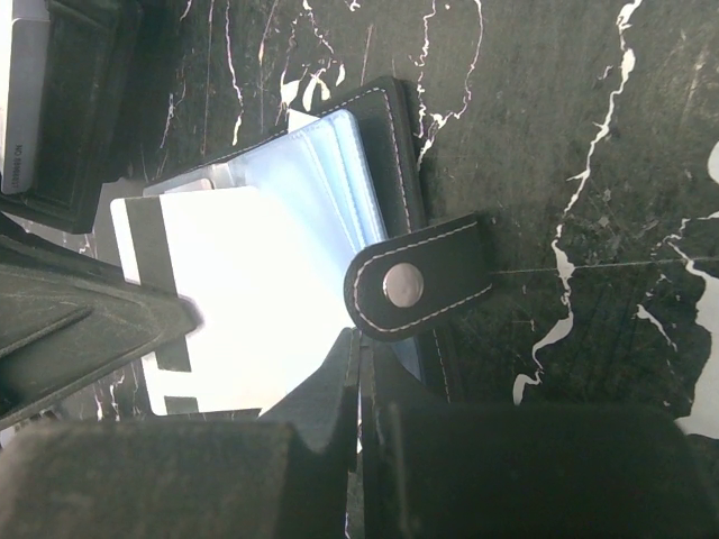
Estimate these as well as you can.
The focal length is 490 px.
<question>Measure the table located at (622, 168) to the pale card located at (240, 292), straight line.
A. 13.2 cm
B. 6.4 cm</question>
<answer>A. 13.2 cm</answer>
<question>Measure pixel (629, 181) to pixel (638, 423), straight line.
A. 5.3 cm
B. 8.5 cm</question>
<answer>B. 8.5 cm</answer>
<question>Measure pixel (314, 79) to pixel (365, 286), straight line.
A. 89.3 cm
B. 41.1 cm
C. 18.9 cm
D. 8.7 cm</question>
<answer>D. 8.7 cm</answer>
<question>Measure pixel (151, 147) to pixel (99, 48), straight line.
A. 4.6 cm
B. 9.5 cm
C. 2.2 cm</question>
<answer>A. 4.6 cm</answer>
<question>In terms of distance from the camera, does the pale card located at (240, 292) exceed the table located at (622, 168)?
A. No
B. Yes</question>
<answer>B. Yes</answer>
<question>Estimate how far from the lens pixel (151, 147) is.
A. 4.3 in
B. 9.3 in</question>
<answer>B. 9.3 in</answer>
